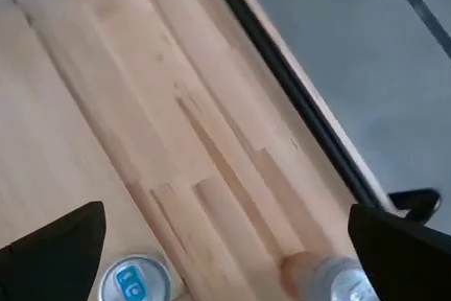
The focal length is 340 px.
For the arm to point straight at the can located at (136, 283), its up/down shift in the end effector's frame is 0.11 m down.
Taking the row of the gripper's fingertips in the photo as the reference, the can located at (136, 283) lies below it.
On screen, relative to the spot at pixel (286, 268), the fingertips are higher.
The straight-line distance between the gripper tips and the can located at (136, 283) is 0.16 m.
